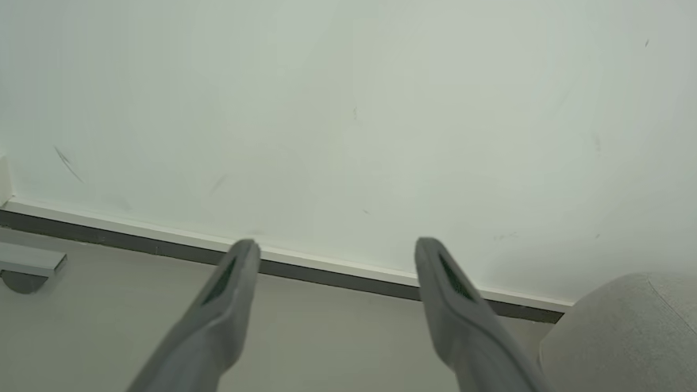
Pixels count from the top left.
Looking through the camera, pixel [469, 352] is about 7.2 cm away.
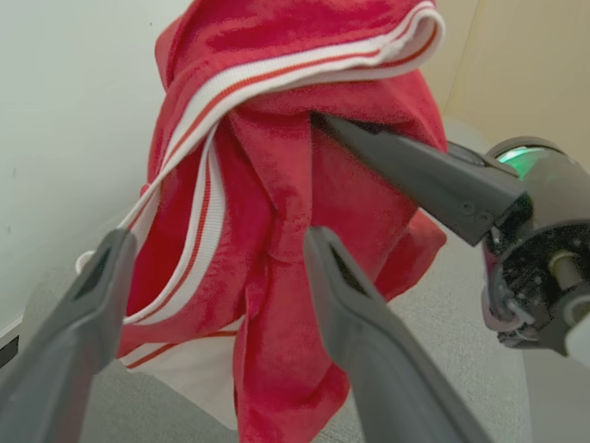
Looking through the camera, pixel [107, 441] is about 44.6 cm away.
